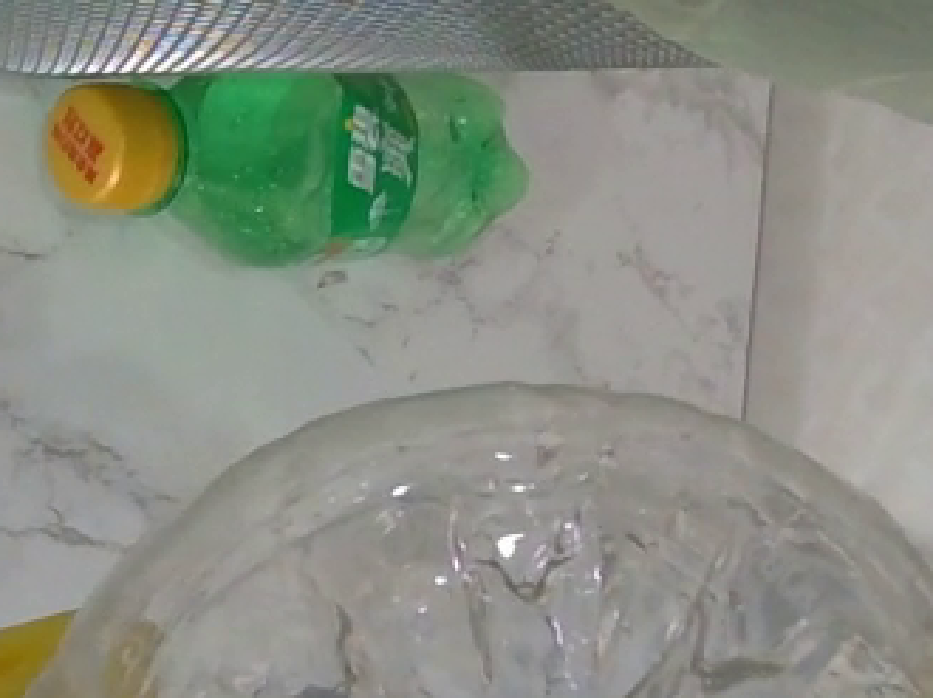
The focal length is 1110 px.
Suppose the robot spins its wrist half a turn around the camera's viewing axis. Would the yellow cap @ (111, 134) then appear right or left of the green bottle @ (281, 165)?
right
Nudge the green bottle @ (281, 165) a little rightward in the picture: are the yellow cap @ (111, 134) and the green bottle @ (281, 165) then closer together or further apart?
further apart
